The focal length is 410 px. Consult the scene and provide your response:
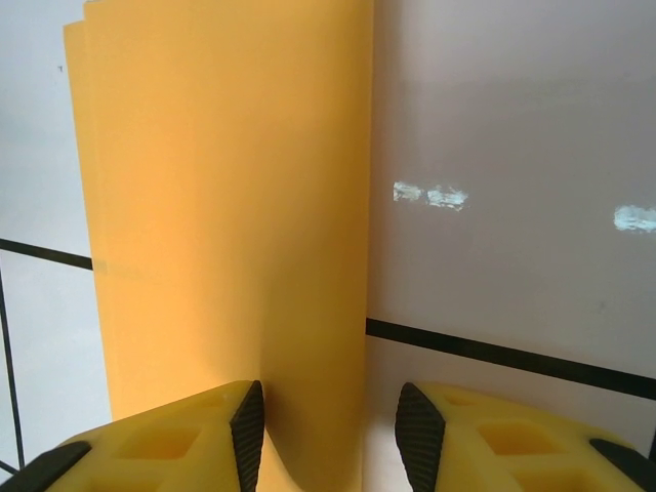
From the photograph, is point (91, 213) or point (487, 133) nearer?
point (487, 133)

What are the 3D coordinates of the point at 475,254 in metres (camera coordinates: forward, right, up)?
(0.078, 0.028, -0.001)

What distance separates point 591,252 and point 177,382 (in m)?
0.11

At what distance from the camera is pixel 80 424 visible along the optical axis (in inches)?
5.61

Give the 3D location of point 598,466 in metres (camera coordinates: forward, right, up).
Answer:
(0.056, 0.038, -0.030)

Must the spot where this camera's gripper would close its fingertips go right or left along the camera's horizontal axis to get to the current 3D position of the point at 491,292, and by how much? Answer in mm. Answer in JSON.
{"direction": "right", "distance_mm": 29}

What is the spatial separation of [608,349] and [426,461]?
0.04 meters

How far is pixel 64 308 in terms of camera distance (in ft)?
0.44

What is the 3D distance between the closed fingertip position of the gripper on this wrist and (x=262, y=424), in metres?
0.02

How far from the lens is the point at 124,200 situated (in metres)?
0.11

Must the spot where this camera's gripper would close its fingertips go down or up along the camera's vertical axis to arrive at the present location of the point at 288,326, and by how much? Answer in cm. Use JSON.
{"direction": "up", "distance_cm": 1.7}

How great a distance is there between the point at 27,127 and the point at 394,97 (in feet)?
0.38

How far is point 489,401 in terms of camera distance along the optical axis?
0.248ft

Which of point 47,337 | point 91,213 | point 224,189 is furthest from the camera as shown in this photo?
point 47,337

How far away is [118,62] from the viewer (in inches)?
3.99

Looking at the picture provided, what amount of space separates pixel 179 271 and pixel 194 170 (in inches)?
1.06

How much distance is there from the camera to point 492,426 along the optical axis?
0.07 m

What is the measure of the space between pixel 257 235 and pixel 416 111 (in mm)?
43

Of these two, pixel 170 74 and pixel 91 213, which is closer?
pixel 170 74

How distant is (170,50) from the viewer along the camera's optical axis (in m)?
0.09

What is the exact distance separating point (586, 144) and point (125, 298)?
0.391 feet

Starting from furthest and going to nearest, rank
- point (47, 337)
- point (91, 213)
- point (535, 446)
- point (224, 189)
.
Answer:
1. point (47, 337)
2. point (91, 213)
3. point (224, 189)
4. point (535, 446)

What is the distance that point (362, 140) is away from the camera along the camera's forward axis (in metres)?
0.08

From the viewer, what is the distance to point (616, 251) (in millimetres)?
68

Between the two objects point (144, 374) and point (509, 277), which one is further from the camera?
point (144, 374)

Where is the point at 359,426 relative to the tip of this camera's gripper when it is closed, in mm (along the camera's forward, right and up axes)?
(1, 5, -7)

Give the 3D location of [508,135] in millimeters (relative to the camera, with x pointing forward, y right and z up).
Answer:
(72, 32, 20)
